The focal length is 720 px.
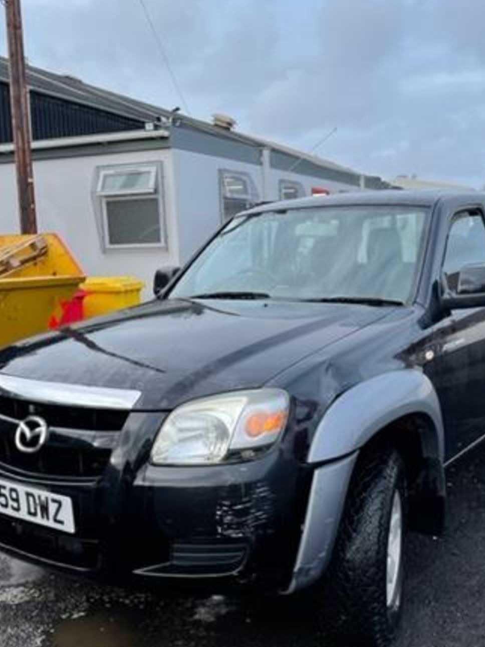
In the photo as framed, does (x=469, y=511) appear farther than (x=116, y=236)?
No

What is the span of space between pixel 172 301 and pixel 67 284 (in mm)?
3488

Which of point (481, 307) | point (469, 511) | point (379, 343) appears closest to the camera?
point (379, 343)

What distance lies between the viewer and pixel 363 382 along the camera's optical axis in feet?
8.10

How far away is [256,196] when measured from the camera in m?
12.1

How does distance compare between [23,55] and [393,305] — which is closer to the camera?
[393,305]

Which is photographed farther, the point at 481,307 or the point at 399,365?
the point at 481,307

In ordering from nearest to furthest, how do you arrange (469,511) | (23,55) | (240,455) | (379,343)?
(240,455)
(379,343)
(469,511)
(23,55)

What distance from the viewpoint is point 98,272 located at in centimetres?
1116

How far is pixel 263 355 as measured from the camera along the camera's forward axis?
8.07 ft

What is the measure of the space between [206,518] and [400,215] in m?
1.95

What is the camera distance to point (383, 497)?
8.26ft

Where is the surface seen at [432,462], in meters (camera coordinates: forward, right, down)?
(2.87, 0.77, 0.56)

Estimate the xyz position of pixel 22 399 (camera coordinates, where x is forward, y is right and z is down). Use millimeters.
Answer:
(2524, -754, 263)

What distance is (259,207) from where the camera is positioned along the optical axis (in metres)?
4.21

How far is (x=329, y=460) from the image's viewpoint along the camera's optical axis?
88.8 inches

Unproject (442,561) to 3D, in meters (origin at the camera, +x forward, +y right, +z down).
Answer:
(3.39, 0.96, 1.15)

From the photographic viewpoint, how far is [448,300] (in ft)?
10.1

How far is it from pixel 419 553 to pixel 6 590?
194cm

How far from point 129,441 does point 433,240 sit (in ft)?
5.82

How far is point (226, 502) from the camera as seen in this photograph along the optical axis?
7.06 feet

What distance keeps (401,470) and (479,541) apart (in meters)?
1.11

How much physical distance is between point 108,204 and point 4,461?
8552 mm
